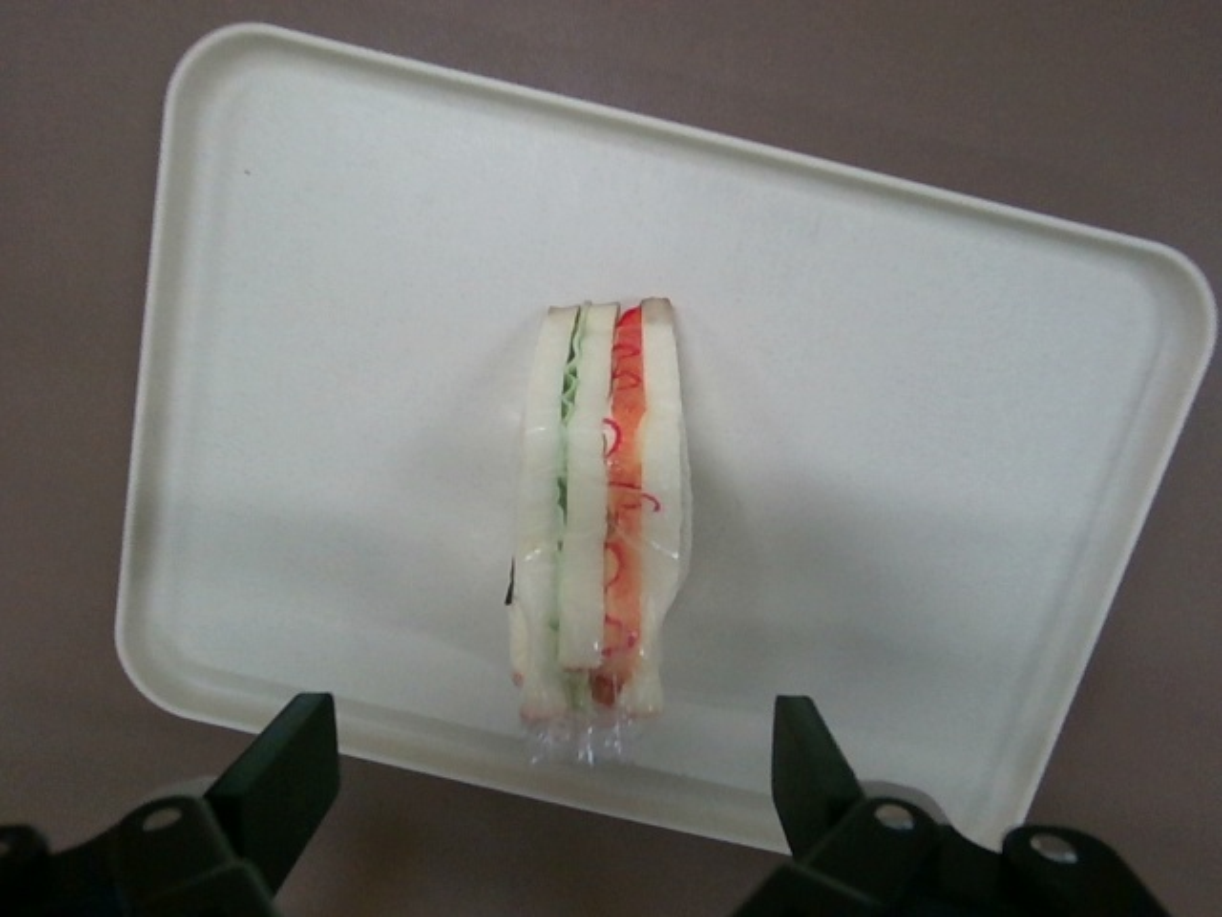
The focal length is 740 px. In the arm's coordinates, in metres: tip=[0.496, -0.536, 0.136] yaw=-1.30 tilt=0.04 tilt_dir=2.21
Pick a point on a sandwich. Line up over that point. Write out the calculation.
Sandwich: at (598, 507)
Where the gripper would land: (576, 632)
Offset right in the image ≈ 0.005 m
Offset up in the image ≈ 0.030 m
Image right, in the arm's axes = (cos(yaw), sin(yaw)) = (cos(-1.30), sin(-1.30)) = (0.267, -0.964)
Image up, in the arm's axes = (-sin(yaw), cos(yaw)) = (0.964, 0.267)
Move = offset right × image right + offset up × image up = 0.005 × (0.267, -0.964) + 0.030 × (0.964, 0.267) = (0.030, 0.003) m
Goal = tip + move = (0.496, -0.536) + (0.030, 0.003) = (0.526, -0.533) m
Distance to move = √(0.030² + 0.003²) = 0.030 m
Lined up before the move (within 0.02 m)? 0.030 ≥ 0.02, so no
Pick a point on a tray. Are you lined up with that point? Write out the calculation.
Tray: at (917, 419)
Where the gripper would land: (576, 632)
Offset right in the image ≈ 0.121 m
Offset up in the image ≈ 0.048 m
Image right, in the arm's axes = (cos(yaw), sin(yaw)) = (cos(-1.30), sin(-1.30)) = (0.267, -0.964)
Image up, in the arm's axes = (-sin(yaw), cos(yaw)) = (0.964, 0.267)
Move = offset right × image right + offset up × image up = 0.121 × (0.267, -0.964) + 0.048 × (0.964, 0.267) = (0.079, -0.104) m
Goal = tip + move = (0.496, -0.536) + (0.079, -0.104) = (0.575, -0.640) m
Distance to move = √(0.079² + (-0.104)²) = 0.131 m
Lined up (within 0.02 m)? 0.131 ≥ 0.02, so no
